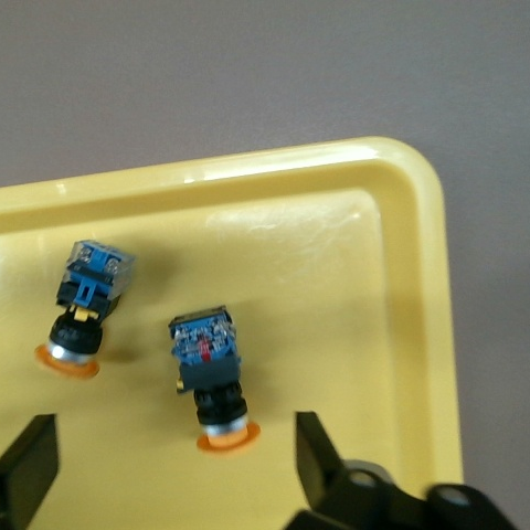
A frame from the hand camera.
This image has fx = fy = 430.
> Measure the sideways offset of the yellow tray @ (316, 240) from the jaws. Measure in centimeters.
right by 7.8 centimeters
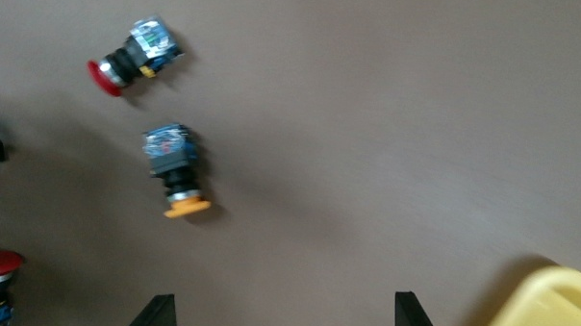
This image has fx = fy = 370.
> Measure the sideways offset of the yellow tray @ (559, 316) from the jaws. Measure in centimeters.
right by 23.5 centimeters
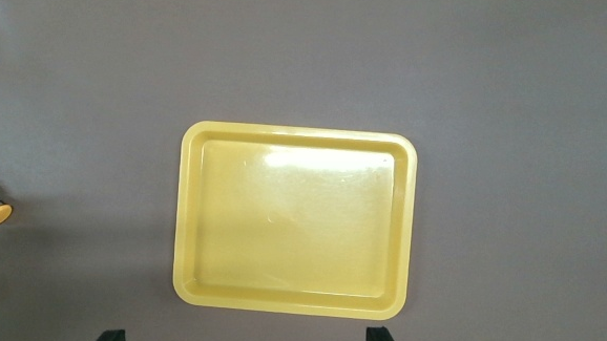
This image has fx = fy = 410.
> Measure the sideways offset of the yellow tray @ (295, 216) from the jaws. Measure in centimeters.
right by 4.7 centimeters
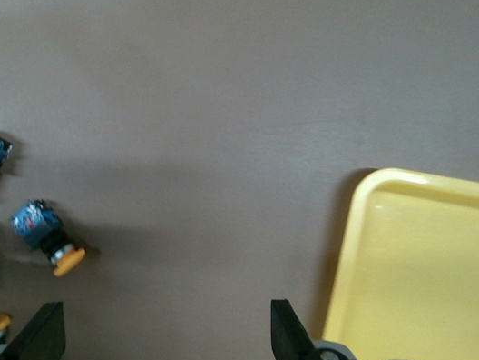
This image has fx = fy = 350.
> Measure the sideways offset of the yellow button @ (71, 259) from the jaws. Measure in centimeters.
left by 11.0 centimeters
